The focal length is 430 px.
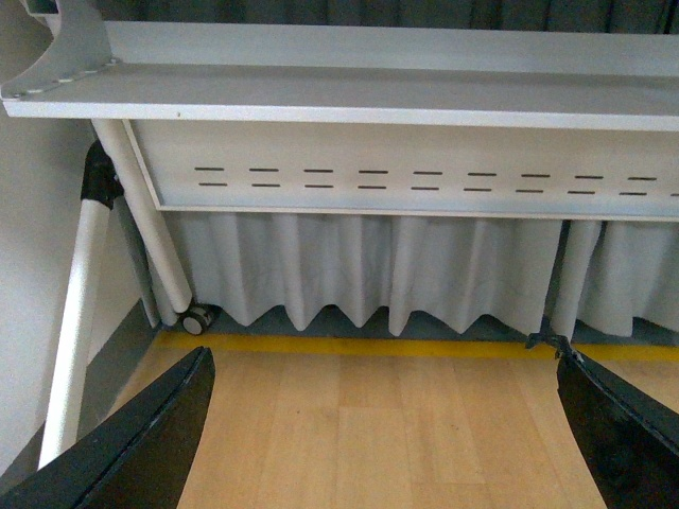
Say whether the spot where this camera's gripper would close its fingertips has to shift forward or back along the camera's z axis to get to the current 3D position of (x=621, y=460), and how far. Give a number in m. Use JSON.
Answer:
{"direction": "back", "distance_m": 0.023}

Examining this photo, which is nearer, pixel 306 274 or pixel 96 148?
pixel 96 148

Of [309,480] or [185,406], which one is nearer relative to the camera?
[185,406]

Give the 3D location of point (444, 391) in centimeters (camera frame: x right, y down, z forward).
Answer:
(19.9, 24.9, 80.2)

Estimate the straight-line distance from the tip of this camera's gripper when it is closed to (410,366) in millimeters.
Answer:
784

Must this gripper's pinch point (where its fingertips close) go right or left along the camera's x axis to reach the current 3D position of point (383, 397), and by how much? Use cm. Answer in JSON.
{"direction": "right", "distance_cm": 7.4}

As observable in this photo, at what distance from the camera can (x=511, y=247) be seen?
838mm

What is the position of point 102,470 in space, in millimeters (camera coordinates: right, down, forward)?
(-36, 31, 63)

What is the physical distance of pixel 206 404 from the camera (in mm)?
96

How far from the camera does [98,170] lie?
24.99 inches

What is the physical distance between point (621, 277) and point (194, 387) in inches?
36.09

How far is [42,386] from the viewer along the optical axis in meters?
0.611

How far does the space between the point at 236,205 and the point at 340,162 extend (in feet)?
0.645

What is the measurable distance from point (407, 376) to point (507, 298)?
26.9 cm

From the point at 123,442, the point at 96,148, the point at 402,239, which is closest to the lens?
the point at 123,442

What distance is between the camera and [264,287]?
0.906 meters

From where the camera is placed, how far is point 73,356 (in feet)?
1.901

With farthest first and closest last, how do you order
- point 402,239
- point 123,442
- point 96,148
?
point 402,239
point 96,148
point 123,442

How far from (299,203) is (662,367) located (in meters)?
0.789

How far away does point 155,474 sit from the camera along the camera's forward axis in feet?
0.245

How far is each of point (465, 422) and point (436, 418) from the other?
0.050 meters

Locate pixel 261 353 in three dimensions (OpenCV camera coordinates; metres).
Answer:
(-0.159, 0.190, 0.867)

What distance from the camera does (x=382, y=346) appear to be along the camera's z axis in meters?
0.894

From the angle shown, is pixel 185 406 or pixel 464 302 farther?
pixel 464 302

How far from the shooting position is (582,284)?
82.2cm

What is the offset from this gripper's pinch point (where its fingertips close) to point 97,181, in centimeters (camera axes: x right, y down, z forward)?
(-37.5, -14.0, 53.3)

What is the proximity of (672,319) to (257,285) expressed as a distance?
0.837 meters
